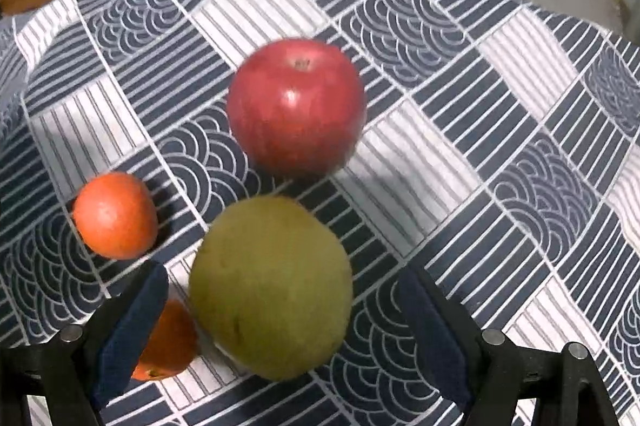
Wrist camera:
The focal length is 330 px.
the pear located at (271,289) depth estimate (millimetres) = 110
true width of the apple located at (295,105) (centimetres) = 6.5
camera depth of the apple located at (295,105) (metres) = 0.137
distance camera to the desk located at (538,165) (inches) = 6.7
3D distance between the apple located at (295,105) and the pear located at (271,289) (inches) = 2.9
